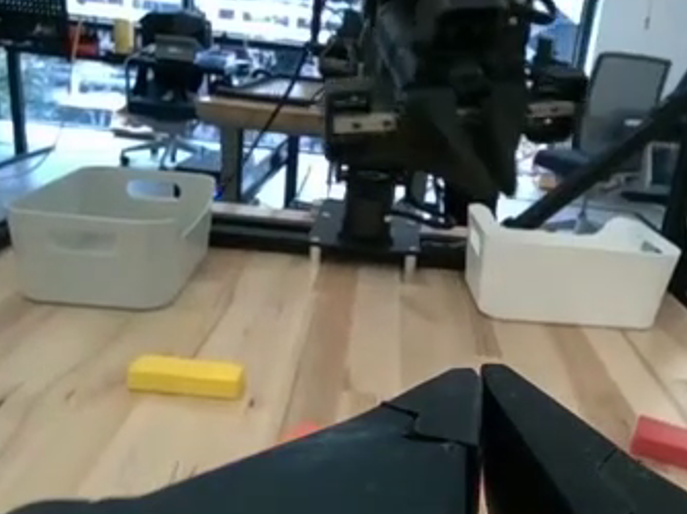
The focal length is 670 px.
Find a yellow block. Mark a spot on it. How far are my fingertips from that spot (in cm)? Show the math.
Where the fingertips would meet: pixel (476, 396), depth ~ 11.0 cm
Yellow block: pixel (167, 375), depth ~ 45.0 cm
Forward = object depth - fingertip depth = 45.0 - 11.0 = 34.0 cm
Right of the fingertips ~ -17.7 cm
Down from the fingertips ~ 4.5 cm
Total distance = sqrt(forward**2 + right**2 + down**2) = sqrt(34.0**2 + (-17.7)**2 + 4.5**2) = 38.6 cm
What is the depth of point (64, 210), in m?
0.65
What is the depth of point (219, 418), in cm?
43.1
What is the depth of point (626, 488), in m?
0.07
